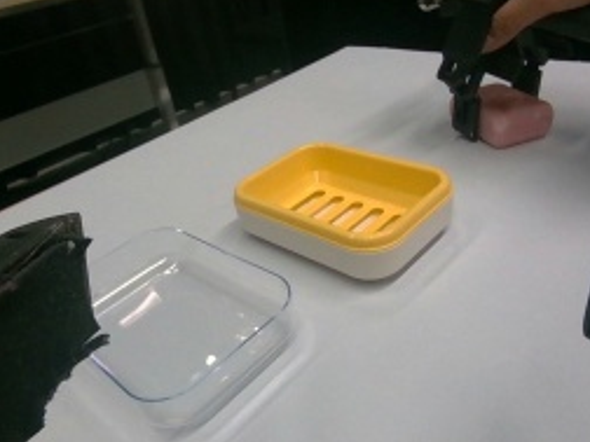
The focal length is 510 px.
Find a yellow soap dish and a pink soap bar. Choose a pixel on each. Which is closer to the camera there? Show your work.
Yellow soap dish: at (347, 204), depth: about 35.9 cm
Pink soap bar: at (516, 115), depth: about 40.0 cm
Compare the depths: 35.9 < 40.0
Closer to the camera: yellow soap dish
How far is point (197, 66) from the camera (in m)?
2.258
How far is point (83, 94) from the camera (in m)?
1.947
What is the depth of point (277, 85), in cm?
65.4
